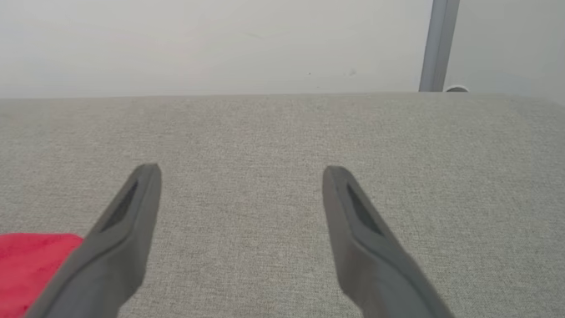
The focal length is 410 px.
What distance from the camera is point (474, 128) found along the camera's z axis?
0.412 meters

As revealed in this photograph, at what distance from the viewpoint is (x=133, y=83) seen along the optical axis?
651 millimetres

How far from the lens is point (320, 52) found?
0.628m

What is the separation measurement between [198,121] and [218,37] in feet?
0.811

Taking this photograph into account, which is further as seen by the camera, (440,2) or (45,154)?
(440,2)

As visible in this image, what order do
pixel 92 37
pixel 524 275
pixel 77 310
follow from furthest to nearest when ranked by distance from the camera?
pixel 92 37
pixel 524 275
pixel 77 310

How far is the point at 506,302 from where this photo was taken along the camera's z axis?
0.850ft

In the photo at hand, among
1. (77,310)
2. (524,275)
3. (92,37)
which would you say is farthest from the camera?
(92,37)

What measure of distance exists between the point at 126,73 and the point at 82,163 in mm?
333

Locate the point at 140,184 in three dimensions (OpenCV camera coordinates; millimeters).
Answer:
(-33, 6, 94)

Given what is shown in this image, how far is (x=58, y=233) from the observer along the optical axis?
28.5 centimetres

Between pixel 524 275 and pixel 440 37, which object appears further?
pixel 440 37

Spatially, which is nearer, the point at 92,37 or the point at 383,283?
the point at 383,283

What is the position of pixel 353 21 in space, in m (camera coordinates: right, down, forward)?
(0.105, -0.203, 0.601)

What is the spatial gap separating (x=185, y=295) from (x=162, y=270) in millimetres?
24

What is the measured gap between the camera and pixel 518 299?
260mm

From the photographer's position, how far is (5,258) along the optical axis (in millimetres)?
243

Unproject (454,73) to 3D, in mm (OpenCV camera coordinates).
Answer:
(294, -147, 727)

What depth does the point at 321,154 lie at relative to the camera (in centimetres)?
36.2

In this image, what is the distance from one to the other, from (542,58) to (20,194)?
783 millimetres

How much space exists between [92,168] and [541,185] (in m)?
0.365

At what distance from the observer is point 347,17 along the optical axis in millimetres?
598

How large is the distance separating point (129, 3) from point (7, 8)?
0.201m
